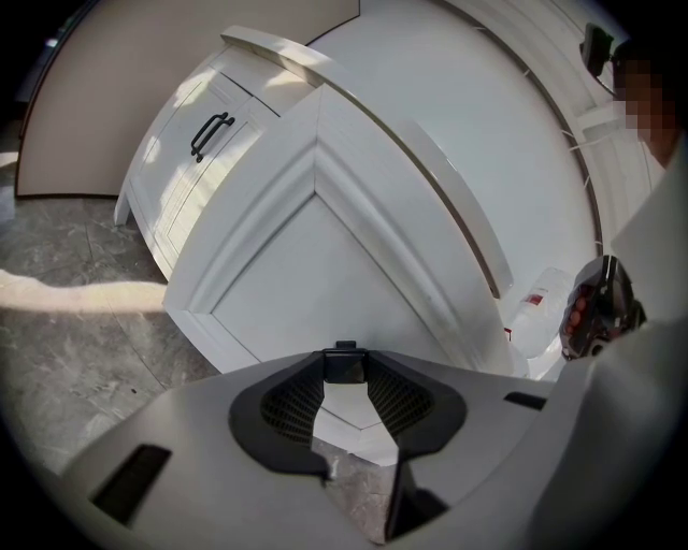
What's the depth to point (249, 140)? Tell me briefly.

The depth of point (249, 140) is 0.250 meters.

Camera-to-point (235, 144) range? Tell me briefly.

The distance between the lens and point (235, 144) is 0.252 meters.

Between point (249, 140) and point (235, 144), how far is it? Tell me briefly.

As the crow flies, point (235, 144) to point (249, 140) is 0.035 meters.

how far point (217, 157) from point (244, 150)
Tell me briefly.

A straight line from point (217, 157) to point (244, 150) would be 0.072 meters long.

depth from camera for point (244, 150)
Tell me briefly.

The distance between the lens and point (244, 150) is 0.256 meters.

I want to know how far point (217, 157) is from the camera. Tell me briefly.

From the viewpoint of this photo, point (217, 157) is 0.256 meters away.

